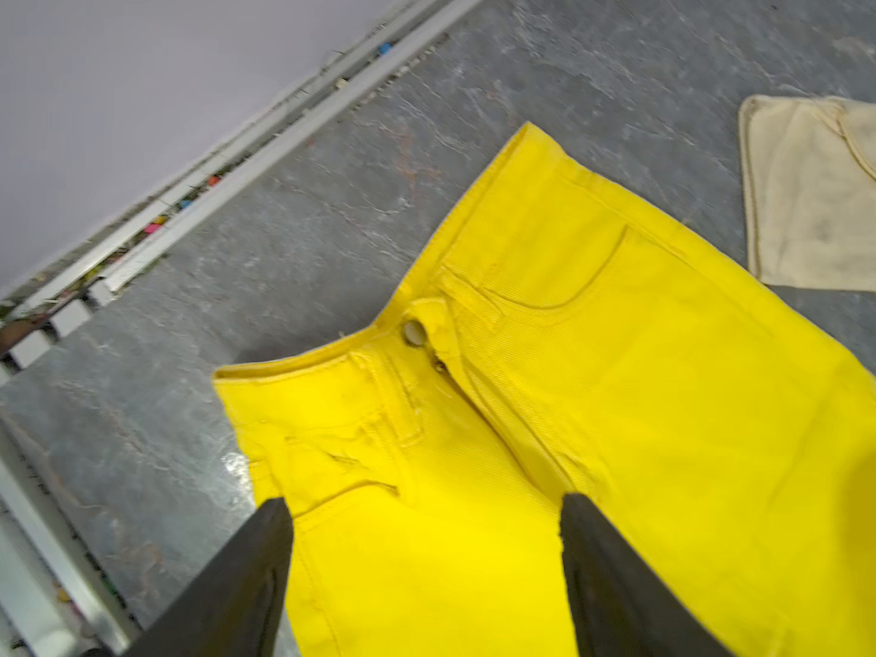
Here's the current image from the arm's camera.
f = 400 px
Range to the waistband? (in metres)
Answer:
Roughly 0.233 metres
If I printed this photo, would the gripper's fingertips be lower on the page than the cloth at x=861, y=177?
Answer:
Yes
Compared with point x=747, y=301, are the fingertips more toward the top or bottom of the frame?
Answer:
Bottom
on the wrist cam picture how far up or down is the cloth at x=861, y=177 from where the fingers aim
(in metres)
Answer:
0.025 metres up
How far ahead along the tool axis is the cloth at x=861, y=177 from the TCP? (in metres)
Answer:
Roughly 0.242 metres
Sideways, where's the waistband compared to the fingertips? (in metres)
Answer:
0.084 metres to the left
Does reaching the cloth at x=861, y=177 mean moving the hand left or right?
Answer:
Right
